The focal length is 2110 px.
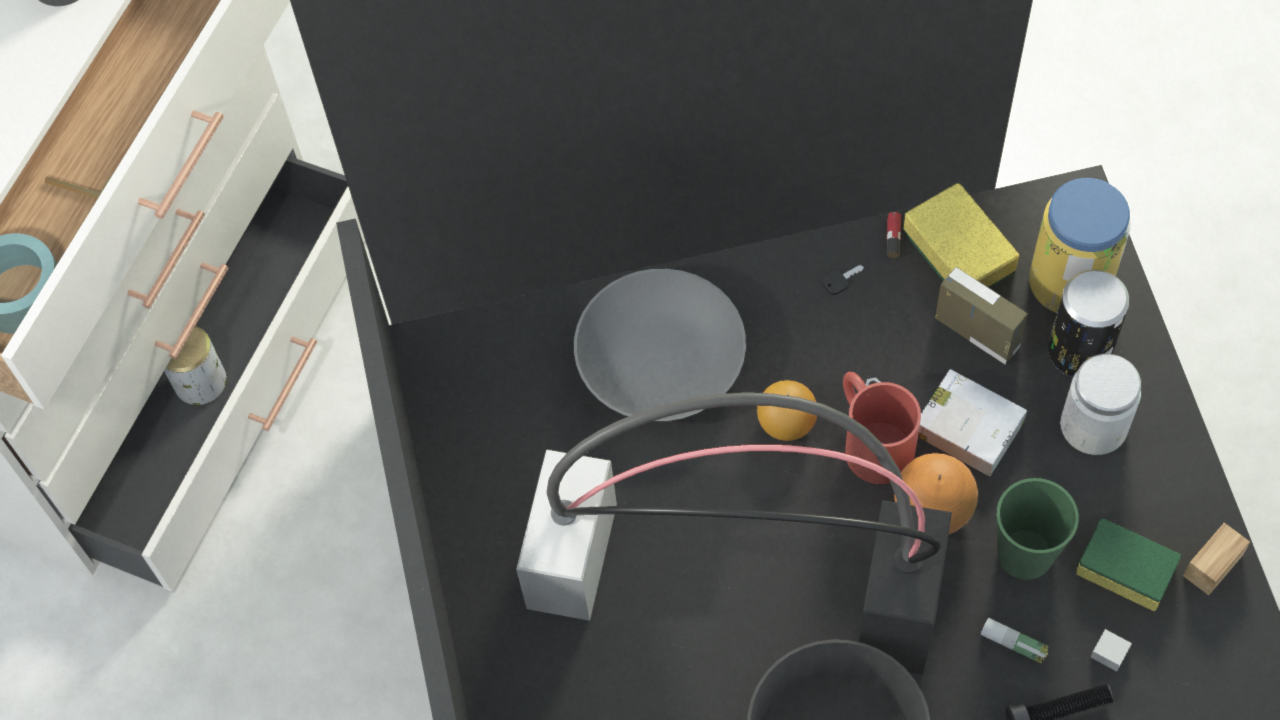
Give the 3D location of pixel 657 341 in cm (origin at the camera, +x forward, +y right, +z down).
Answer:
(225.0, 1.9, -2.0)

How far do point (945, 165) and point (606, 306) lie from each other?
711 mm

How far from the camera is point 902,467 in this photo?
7.041 feet

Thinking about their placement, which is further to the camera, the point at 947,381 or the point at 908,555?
the point at 947,381

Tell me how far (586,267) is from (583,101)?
0.38 metres

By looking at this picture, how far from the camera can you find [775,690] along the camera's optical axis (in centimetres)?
204.1

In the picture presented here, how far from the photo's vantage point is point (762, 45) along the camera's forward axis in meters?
2.44

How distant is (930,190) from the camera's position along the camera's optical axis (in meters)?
2.82

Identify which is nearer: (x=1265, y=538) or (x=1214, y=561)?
(x=1214, y=561)

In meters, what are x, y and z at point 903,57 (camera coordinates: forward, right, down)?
(2.528, 0.315, -0.362)

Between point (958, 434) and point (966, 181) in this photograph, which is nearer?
point (958, 434)

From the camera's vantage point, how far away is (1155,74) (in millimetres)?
3163

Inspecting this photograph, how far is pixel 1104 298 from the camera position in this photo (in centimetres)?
211.7

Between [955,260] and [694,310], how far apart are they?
282mm

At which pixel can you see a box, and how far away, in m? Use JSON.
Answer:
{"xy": [980, 315], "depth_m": 2.179}

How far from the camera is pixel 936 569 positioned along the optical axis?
1.97m

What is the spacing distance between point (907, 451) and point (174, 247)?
1098 mm

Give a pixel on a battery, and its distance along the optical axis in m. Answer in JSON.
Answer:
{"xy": [893, 234], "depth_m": 2.286}

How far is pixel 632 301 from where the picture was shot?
7.412 ft
